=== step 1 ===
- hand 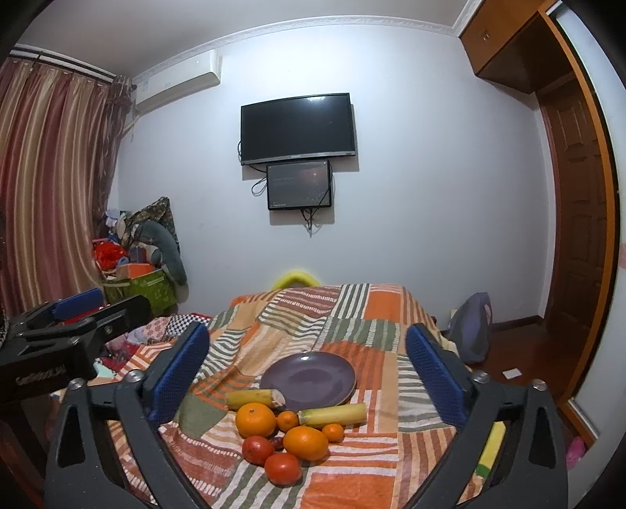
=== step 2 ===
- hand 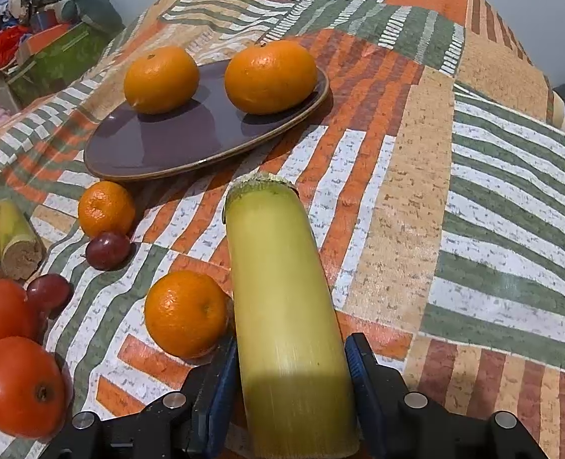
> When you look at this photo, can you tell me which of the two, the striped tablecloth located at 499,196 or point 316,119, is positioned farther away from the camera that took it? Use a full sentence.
Ranking the striped tablecloth located at 499,196 and point 316,119 by depth, the farther comes out as point 316,119.
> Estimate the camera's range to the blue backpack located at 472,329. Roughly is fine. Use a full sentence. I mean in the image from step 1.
The blue backpack located at 472,329 sits 4ft from the camera.
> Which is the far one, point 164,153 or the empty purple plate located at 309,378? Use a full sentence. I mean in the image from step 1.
Of point 164,153 and the empty purple plate located at 309,378, the one sitting further away is point 164,153.
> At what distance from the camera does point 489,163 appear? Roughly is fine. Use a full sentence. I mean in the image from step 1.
The camera is separated from point 489,163 by 4ft.
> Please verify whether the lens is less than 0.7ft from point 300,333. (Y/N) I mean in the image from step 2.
Y
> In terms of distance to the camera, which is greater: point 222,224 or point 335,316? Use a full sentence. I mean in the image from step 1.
From the camera's viewpoint, the farther of point 222,224 and point 335,316 is point 222,224.
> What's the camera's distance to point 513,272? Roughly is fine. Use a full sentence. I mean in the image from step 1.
From the lens, point 513,272 is about 4ft away.
